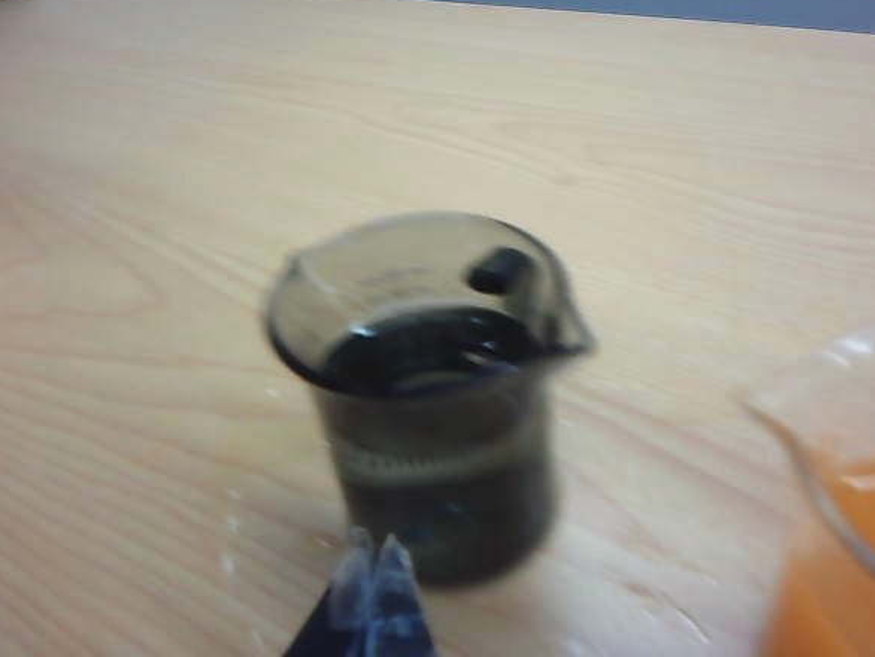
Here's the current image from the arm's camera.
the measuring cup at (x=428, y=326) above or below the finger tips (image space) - above
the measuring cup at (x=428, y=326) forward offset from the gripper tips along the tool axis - 0.071 m
